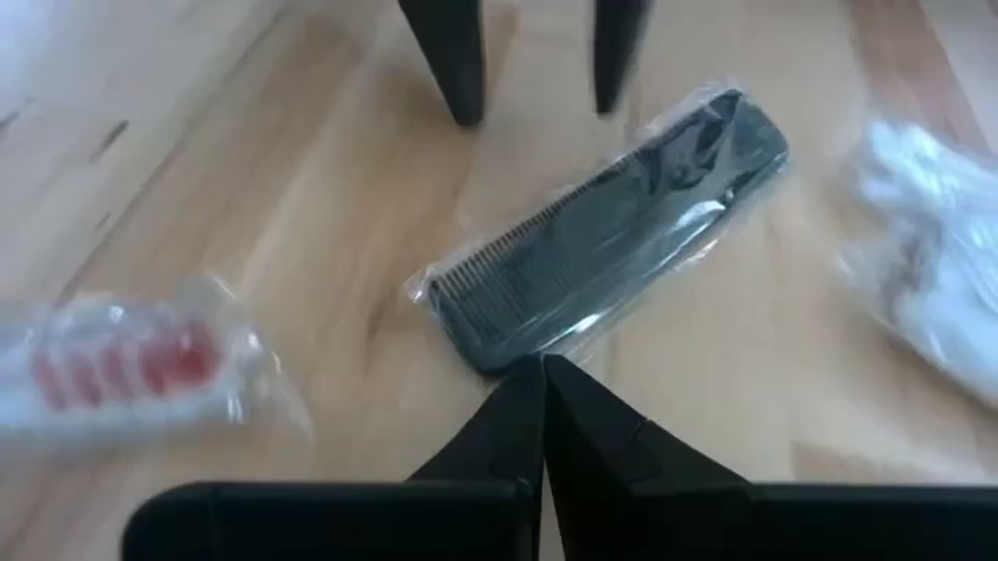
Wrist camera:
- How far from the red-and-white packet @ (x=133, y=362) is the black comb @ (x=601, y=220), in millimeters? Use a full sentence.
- Going straight from the black comb to the red-and-white packet covers 106 millimeters.
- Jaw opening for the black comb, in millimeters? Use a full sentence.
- The real-world width of the black comb is close to 30 millimeters.
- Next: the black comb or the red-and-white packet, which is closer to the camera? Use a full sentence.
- Of the black comb and the red-and-white packet, the one in front from the camera's view is the red-and-white packet.
